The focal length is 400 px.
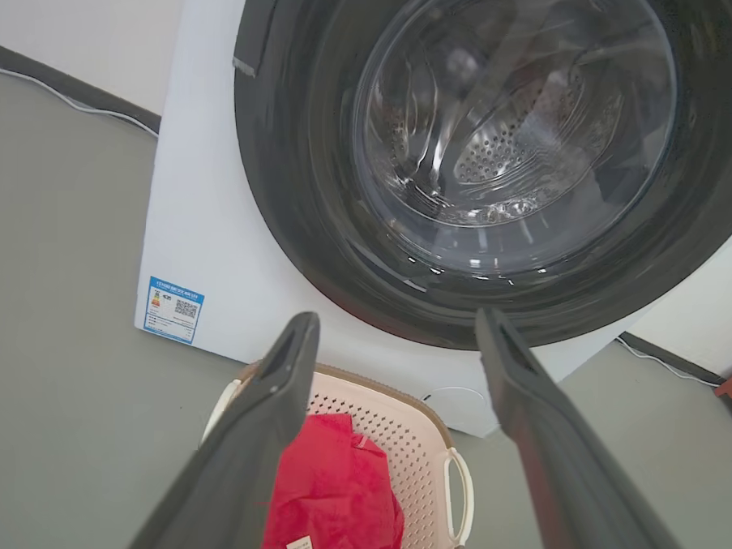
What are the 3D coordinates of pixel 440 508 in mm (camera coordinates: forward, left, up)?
(497, -96, -305)

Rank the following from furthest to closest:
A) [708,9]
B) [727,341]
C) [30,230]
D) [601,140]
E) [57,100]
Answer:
1. [727,341]
2. [57,100]
3. [30,230]
4. [601,140]
5. [708,9]

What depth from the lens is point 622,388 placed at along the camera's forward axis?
1180 millimetres

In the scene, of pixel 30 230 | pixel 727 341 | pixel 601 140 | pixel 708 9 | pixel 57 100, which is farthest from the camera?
pixel 727 341

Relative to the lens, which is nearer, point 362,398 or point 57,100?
point 362,398

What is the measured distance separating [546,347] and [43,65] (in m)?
1.44

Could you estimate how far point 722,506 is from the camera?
0.98 metres

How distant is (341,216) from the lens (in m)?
0.47

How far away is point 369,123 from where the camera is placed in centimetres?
43.1

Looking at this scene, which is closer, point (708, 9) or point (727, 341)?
point (708, 9)

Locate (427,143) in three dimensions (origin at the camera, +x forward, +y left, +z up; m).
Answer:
(0.451, -0.069, 0.147)

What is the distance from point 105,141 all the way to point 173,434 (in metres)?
0.76

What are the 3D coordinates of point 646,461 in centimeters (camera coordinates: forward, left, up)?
(97.3, -75.1, -50.2)

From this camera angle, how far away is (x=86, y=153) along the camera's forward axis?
93.6cm

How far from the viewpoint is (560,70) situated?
0.38 m

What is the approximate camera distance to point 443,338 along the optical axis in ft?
1.73

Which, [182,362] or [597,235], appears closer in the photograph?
[597,235]

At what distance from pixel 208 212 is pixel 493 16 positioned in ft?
1.23

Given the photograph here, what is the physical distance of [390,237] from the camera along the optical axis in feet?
1.59

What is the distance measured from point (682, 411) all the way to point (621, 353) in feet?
0.91

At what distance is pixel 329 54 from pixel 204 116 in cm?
15.2

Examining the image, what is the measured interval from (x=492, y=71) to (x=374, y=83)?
119 millimetres

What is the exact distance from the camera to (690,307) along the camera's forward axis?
50.99 inches
